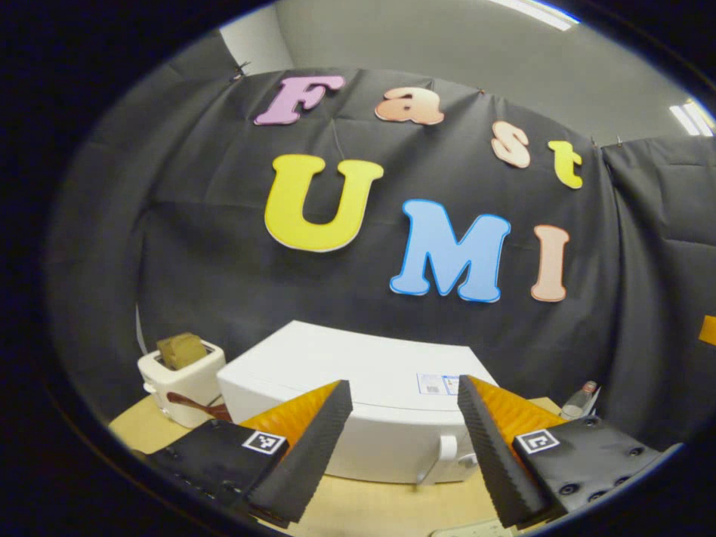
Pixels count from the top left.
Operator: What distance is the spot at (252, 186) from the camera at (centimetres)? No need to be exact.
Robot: About 67 centimetres
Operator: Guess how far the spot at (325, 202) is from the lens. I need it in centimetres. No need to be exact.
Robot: About 70 centimetres
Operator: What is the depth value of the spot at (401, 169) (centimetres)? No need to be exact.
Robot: About 71 centimetres
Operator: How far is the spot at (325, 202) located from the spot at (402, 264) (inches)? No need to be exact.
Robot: About 12 inches
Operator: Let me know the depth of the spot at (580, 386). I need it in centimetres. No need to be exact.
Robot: About 58 centimetres
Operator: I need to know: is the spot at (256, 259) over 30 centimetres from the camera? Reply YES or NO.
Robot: YES
